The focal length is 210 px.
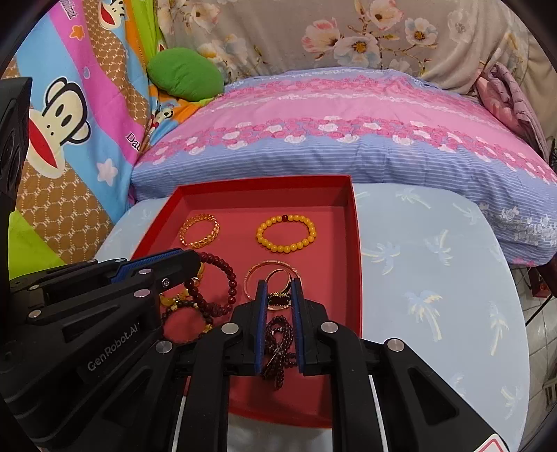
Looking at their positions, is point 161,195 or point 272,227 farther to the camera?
point 161,195

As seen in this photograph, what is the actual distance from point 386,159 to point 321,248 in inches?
7.43

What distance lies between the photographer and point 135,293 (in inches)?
2.85

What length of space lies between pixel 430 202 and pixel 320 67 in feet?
3.029

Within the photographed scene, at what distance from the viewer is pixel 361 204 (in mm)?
266

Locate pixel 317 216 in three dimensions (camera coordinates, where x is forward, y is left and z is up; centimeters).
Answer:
(26.6, -4.7, 2.2)

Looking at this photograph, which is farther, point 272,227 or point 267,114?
point 267,114

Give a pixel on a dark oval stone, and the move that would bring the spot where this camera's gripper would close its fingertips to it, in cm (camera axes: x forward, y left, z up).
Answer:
(279, 298), offset (6.9, 0.2, -2.5)

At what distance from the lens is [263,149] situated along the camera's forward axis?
340 mm

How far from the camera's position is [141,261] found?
10.3 cm

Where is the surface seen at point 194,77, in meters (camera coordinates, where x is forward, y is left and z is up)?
(0.626, 0.330, 0.608)

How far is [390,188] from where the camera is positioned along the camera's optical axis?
27.8 cm

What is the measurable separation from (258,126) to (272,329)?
0.399 m

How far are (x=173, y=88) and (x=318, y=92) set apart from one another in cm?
53.1

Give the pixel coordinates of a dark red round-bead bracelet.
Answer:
[216, 282]

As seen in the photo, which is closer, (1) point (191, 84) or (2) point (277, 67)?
(1) point (191, 84)

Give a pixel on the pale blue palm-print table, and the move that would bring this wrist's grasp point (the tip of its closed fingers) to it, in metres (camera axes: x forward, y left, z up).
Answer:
(435, 278), offset (0.050, -0.162, -0.010)

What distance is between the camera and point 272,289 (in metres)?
0.211

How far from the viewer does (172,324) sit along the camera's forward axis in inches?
7.83

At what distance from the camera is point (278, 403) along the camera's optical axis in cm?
13.6
